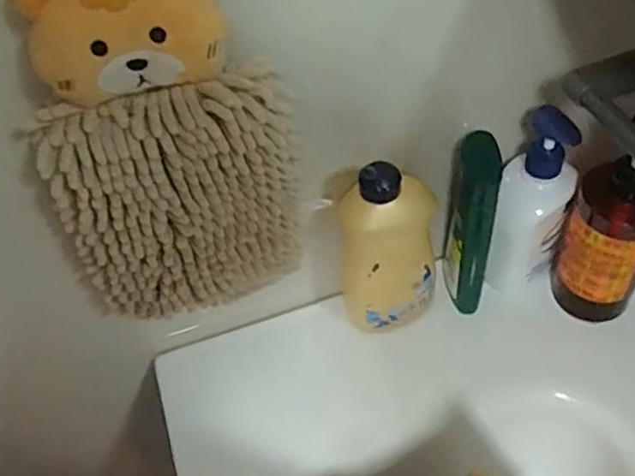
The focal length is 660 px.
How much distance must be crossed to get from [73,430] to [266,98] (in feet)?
1.29

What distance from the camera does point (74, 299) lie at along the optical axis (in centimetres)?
55.6

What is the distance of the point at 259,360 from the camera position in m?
0.63

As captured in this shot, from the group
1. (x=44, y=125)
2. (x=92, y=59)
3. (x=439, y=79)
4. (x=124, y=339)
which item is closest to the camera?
(x=92, y=59)

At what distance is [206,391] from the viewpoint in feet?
2.02

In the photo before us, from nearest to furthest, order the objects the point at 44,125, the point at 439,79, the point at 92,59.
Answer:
the point at 92,59 → the point at 44,125 → the point at 439,79

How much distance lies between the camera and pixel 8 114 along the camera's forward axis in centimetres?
41.0

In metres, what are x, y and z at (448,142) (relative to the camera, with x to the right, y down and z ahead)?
(0.114, -0.083, 0.570)

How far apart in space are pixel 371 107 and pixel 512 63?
0.400 feet

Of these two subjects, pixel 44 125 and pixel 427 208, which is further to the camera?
pixel 427 208

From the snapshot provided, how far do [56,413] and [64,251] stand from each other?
18.4 centimetres

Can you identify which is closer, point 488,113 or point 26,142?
point 26,142

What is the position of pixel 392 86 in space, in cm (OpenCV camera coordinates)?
(5.9, -11.9, 51.5)

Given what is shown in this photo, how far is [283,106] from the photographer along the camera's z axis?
0.42m

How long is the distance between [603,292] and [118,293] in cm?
41.6

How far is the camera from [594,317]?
61.6 centimetres

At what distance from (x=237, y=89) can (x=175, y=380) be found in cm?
32.8

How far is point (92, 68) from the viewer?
1.186ft

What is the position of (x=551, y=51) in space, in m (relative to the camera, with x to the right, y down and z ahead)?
(0.192, -0.153, 0.537)

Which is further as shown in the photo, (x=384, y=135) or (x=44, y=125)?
(x=384, y=135)

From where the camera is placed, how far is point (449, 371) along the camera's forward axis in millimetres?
605

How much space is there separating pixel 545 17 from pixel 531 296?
270 mm

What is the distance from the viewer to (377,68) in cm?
49.8
